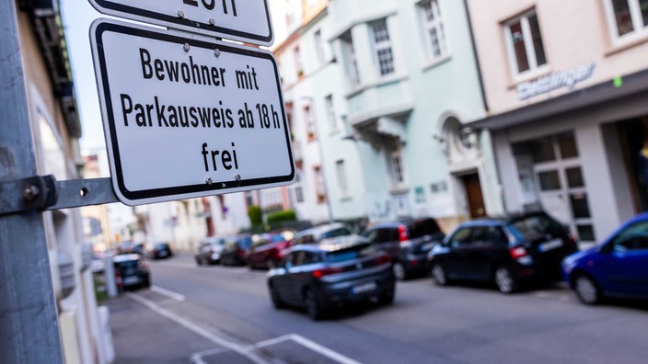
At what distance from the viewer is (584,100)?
1357 centimetres

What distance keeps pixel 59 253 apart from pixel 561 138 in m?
13.2

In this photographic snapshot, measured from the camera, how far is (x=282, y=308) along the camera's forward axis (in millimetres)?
14070

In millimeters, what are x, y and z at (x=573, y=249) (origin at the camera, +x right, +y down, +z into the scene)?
(5014, 1357, 11547)

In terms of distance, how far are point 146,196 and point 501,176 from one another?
54.1 feet

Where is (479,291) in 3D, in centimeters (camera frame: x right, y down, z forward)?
(333, 236, 1237)

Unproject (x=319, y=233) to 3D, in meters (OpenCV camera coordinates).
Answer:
(-0.15, 1.81, 20.36)

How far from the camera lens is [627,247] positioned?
8695mm

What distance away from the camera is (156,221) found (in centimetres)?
838

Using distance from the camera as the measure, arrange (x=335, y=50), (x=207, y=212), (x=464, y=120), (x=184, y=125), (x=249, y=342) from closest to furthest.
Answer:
(x=184, y=125) < (x=249, y=342) < (x=207, y=212) < (x=464, y=120) < (x=335, y=50)

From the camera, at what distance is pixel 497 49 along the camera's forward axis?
16.2 metres

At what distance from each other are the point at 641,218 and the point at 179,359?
770 centimetres

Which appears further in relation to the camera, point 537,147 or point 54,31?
point 537,147

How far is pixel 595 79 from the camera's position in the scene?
44.2 ft

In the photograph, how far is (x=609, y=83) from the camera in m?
12.5

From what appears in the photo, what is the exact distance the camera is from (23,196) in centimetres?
130

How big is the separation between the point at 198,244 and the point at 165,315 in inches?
319

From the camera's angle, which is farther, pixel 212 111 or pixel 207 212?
pixel 207 212

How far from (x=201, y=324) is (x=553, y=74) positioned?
10605 millimetres

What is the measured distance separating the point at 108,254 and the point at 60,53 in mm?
11716

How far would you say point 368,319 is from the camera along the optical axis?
36.4 ft

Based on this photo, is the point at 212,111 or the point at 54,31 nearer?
the point at 212,111

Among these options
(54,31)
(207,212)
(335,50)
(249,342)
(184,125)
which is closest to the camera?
(184,125)
